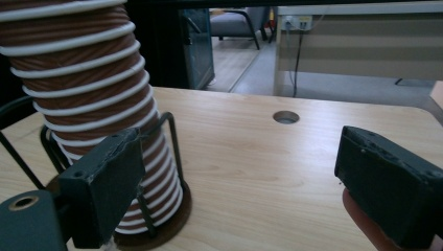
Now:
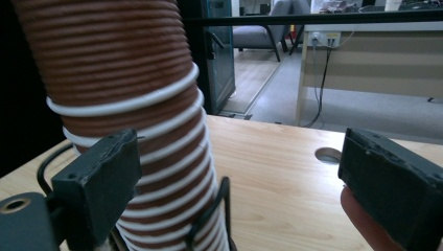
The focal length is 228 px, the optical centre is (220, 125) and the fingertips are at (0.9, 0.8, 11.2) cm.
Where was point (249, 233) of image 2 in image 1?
[203, 180]
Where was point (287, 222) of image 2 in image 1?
[240, 169]
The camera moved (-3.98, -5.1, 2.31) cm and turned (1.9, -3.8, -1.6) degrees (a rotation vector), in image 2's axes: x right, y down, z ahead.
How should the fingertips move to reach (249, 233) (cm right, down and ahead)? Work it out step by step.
Match in image 1: (203, 180)
Lens distortion: small
With the camera's turn undone = (203, 180) rotated by (-1.9, 3.8, 1.6) degrees = (216, 188)
Shift in y = 188 - 233 = -45 px
Pixels from centre = 188 - 125 = 63 px
Depth = (focal length * move down - pixels from centre * move ahead) / shift = (228 * (-5.1) - 63 * 2.31) / (-45) = (-1162.8 - 145.53) / (-45) = -1308.33 / (-45) = 29.1 cm
Right of the camera = (x - centre x) * depth / focal length = (249 - 220) * 29.1 / 228 = 3.7 cm
Down from the camera = (y - centre y) * depth / focal length = (233 - 125) * 29.1 / 228 = 13.8 cm
From the fingertips = (right, down, depth) - fingertips = (3.7, 13.8, 29.1) - (0.9, 0.8, 11.2) = (2.8, 13.0, 17.9) cm
Would closing now pinch that exact spot? no
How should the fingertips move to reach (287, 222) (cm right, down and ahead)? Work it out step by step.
Match in image 1: (240, 169)
Lens distortion: small
With the camera's turn undone = (240, 169) rotated by (-1.9, 3.8, 1.6) degrees = (254, 178)
Shift in y = 178 - 222 = -44 px
Pixels from centre = 178 - 125 = 53 px
Depth = (focal length * move down - pixels from centre * move ahead) / shift = (228 * (-5.1) - 53 * 2.31) / (-44) = (-1162.8 - 122.43) / (-44) = -1285.23 / (-44) = 29.2 cm
Right of the camera: about 8.7 cm
Down from the camera: about 12.4 cm
From the fingertips = (right, down, depth) - fingertips = (8.7, 12.4, 29.2) - (0.9, 0.8, 11.2) = (7.8, 11.6, 18.0) cm
Would closing now pinch that exact spot? no
